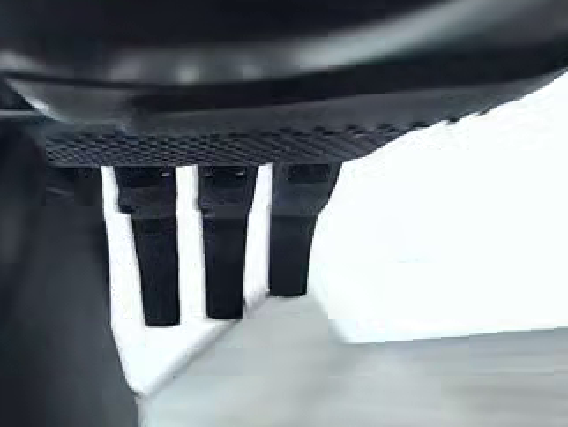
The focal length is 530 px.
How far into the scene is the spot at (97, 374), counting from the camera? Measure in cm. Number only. 9.8
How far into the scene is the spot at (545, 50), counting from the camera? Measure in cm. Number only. 6.4
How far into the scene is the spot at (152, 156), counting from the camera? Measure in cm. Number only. 8.8
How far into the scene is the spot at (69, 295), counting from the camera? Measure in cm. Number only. 8.9
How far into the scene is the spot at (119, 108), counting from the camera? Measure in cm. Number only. 6.5
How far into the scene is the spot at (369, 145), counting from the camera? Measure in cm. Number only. 8.9
